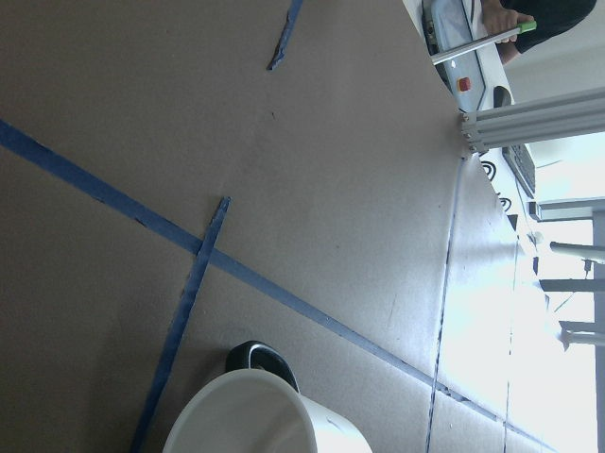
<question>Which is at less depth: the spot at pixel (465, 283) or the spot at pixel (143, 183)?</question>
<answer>The spot at pixel (143, 183), I think.</answer>
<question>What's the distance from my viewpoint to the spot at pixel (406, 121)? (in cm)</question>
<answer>About 51.1 centimeters from the camera.</answer>
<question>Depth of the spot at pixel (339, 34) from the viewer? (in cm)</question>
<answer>Roughly 40.4 centimeters.</answer>
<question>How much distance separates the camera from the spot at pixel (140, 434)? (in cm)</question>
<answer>Looks like 22.8 centimeters.</answer>
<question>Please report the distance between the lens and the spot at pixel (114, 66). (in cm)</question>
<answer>22.7 centimeters.</answer>
